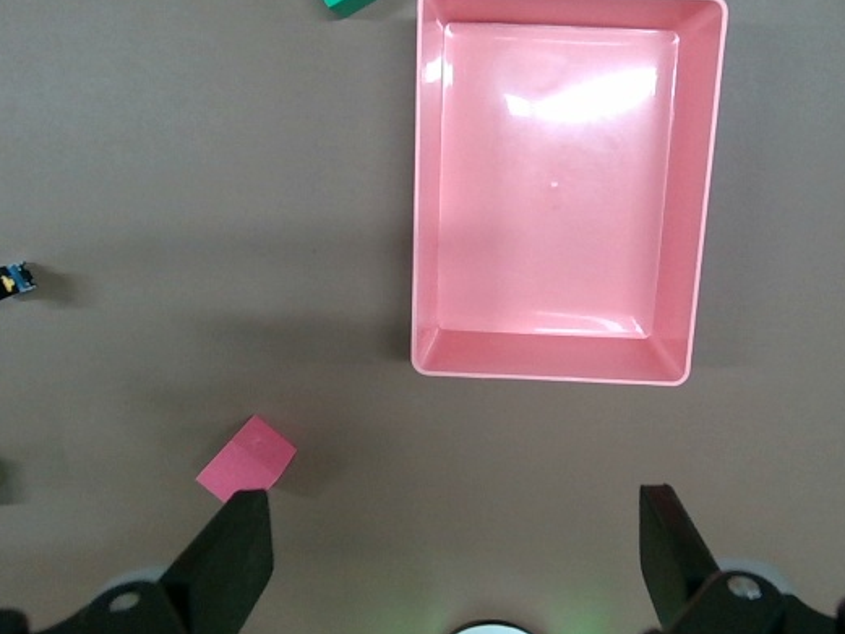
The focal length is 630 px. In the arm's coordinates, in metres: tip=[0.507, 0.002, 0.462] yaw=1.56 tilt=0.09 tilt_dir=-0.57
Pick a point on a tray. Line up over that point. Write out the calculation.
Tray: at (553, 360)
Going straight down, the gripper lands at: (502, 238)
Offset right in the picture ≈ 0.048 m
Offset up in the picture ≈ -0.104 m
Picture right, in the arm's axes = (cos(yaw), sin(yaw)) = (cos(1.56), sin(1.56)) = (0.011, 1.000)
Picture up, in the arm's axes = (-sin(yaw), cos(yaw)) = (-1.000, 0.011)
Move = offset right * picture right + offset up * picture up = 0.048 * (0.011, 1.000) + (-0.104) * (-1.000, 0.011) = (0.105, 0.047) m
Target = tip + move = (0.507, 0.002) + (0.105, 0.047) = (0.612, 0.049) m
Length of the move = sqrt(0.105^2 + 0.047^2) = 0.115 m
Lined up already (within 0.02 m)? 0.115 >= 0.02, so no
